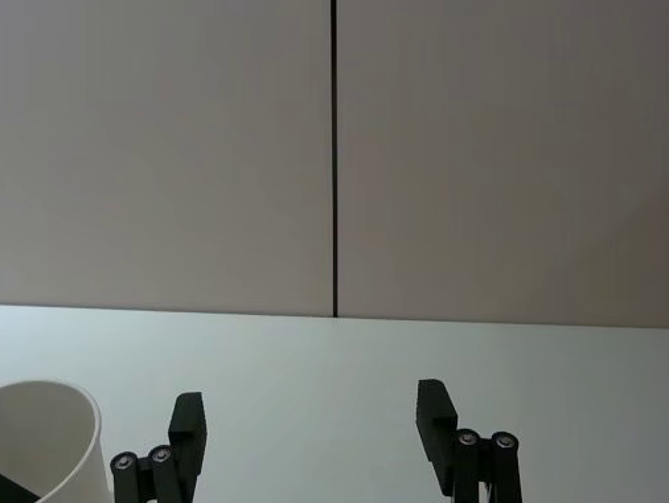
Judge whether point (559, 229) lies more than 20 cm away from the camera. -> yes
How far away from the viewer does point (583, 279) sit? A rough figure will do. -> It's roughly 47 cm from the lens.
How far does point (456, 241) lie from the point of view of this shot? A rough figure will do. -> Close to 46 cm.
Can you tell me whether point (292, 193) or point (25, 483) is closer to the camera? -> Looks like point (25, 483).
Tell me the distance between the camera and point (233, 40). A rough figure will do. -> Maybe 38 cm.
